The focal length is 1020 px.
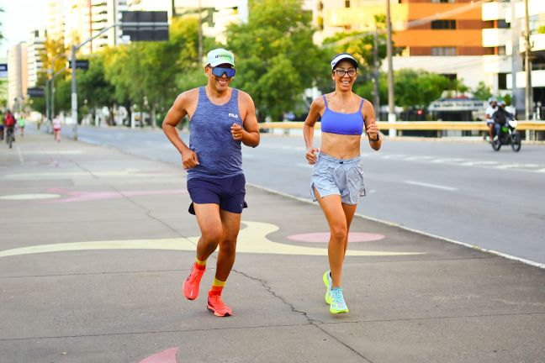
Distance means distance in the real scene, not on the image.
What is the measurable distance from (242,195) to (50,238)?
5193 mm

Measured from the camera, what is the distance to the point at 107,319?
6.93 meters

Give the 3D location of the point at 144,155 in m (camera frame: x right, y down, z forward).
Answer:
(-4.90, -1.01, 39.12)

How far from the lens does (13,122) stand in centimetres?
5300

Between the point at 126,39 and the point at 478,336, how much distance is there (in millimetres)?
46284

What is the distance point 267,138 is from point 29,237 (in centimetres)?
4956

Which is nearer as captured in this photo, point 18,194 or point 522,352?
point 522,352

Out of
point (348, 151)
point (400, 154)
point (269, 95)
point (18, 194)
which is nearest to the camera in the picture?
point (348, 151)

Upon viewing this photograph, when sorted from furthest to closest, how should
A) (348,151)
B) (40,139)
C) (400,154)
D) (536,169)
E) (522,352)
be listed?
(40,139), (400,154), (536,169), (348,151), (522,352)

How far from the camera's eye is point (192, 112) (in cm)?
717

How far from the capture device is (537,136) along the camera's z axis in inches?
1593

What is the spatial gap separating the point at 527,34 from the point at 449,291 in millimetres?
54281

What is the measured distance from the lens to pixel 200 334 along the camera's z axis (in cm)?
646

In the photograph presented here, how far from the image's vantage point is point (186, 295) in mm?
7332

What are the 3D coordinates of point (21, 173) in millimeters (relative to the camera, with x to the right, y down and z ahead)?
(-6574, -209, 26812)

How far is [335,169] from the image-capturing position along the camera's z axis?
24.9 ft

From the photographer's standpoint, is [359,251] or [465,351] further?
[359,251]

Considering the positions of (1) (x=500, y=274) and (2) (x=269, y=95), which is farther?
(2) (x=269, y=95)

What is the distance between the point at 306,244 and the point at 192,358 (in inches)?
215

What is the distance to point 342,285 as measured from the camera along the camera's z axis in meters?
8.30

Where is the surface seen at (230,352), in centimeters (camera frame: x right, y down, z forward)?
(-25, 99, 592)

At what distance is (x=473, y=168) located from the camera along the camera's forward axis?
82.0 ft

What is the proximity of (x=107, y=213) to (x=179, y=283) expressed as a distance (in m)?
6.69
